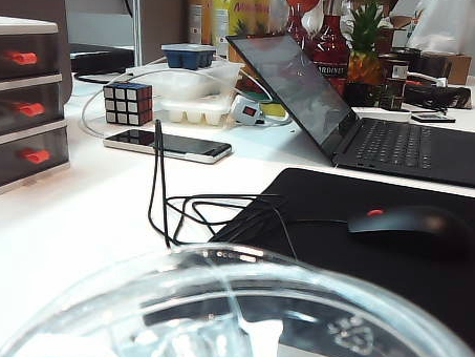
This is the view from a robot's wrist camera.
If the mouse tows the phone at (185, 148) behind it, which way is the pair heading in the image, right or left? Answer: Right
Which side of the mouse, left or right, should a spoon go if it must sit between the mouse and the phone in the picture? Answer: Left
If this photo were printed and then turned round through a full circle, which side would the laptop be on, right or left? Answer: Right
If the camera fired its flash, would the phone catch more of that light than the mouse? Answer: No
